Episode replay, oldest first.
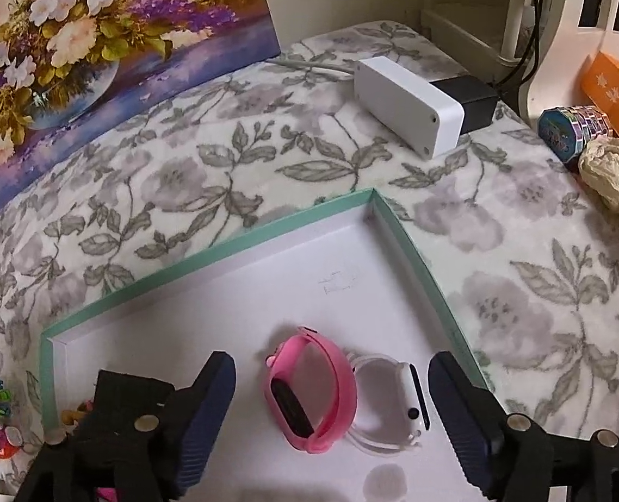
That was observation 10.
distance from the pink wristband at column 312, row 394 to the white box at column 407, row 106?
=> Roughly 218 mm in a straight line.
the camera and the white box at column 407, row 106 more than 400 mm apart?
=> No.
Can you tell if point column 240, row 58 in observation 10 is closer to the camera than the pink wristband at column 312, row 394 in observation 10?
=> No.
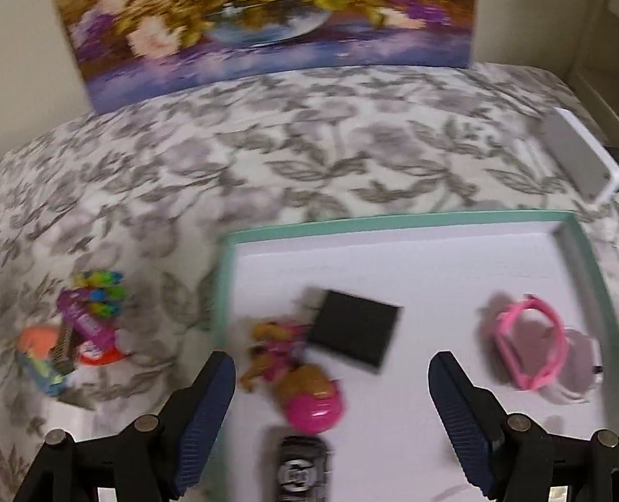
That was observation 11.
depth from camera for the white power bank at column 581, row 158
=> It's 250 mm away.
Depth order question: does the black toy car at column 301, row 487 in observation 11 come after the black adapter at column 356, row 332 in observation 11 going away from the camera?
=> No.
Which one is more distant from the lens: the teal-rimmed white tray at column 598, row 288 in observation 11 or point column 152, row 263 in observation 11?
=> Point column 152, row 263 in observation 11, by depth.
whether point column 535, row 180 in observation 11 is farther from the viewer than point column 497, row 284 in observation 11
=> Yes.
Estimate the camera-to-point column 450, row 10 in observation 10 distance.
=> 398 mm, roughly.
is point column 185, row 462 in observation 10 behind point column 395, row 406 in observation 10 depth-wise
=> No.
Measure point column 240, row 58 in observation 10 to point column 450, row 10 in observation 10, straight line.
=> 341 mm
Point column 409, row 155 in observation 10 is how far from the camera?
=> Looks like 258 mm.
